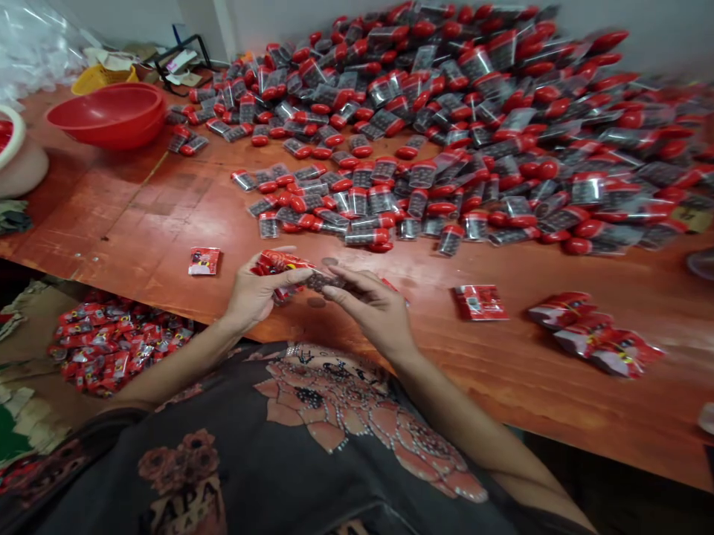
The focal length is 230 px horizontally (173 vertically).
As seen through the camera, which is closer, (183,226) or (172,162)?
(183,226)

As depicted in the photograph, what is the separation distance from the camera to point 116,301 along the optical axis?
44.5 centimetres

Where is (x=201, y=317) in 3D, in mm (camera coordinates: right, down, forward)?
(-269, 122, 354)

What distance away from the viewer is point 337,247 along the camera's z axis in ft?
1.49

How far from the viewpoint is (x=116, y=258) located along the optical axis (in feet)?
1.12

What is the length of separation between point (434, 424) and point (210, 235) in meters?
0.48

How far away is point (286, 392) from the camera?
18.4 centimetres

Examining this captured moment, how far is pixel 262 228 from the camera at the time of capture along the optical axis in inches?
16.77

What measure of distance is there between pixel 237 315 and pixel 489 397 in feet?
1.33

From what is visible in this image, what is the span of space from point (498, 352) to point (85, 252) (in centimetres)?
79.6

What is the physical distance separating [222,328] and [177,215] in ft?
1.22

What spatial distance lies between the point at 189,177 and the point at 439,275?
0.57 m

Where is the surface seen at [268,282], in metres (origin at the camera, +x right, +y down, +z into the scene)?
(-0.096, 0.022, 0.249)

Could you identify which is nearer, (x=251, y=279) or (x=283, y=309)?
(x=251, y=279)

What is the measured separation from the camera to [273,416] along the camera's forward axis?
0.511ft

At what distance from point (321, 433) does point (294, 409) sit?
24 mm

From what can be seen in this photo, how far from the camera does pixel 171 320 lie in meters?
0.46

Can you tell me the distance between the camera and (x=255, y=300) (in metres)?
0.25

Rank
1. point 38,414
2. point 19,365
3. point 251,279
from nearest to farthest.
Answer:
point 251,279
point 38,414
point 19,365

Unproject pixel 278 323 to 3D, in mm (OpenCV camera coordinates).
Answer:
(-128, 128, 379)

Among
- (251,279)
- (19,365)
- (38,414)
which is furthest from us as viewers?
(19,365)

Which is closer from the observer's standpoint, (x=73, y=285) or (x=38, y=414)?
(x=38, y=414)

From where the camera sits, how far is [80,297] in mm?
441
